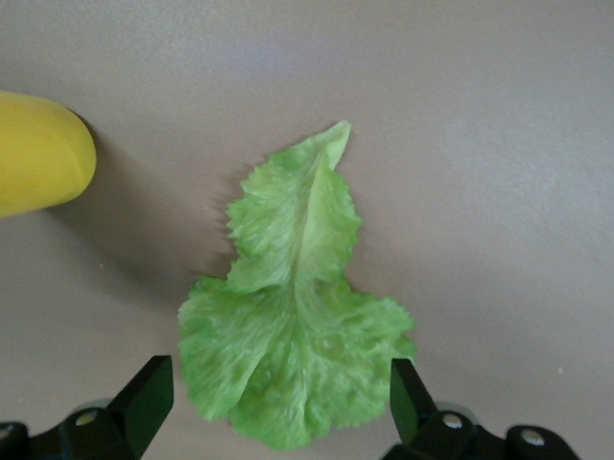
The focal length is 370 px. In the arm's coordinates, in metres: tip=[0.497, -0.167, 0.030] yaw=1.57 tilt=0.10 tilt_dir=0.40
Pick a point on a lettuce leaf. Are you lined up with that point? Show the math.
Lettuce leaf: at (293, 317)
Going straight down, the gripper lands at: (285, 341)
Offset right in the image ≈ 0.004 m
Offset up in the image ≈ 0.014 m
Image right, in the arm's axes = (cos(yaw), sin(yaw)) = (cos(1.57), sin(1.57)) = (0.001, 1.000)
Image up, in the arm's axes = (-sin(yaw), cos(yaw)) = (-1.000, 0.001)
Move = offset right * image right + offset up * image up = 0.004 * (0.001, 1.000) + 0.014 * (-1.000, 0.001) = (-0.014, 0.004) m
Goal = tip + move = (0.497, -0.167) + (-0.014, 0.004) = (0.483, -0.163) m
Length of the move = sqrt((-0.014)^2 + 0.004^2) = 0.015 m
Lined up (within 0.02 m)? 0.015 < 0.02, so yes
